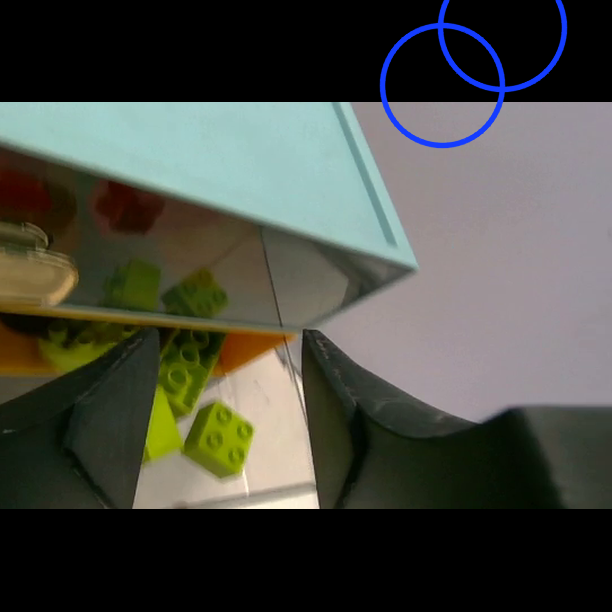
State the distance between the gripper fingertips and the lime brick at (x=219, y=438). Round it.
About 12 cm.
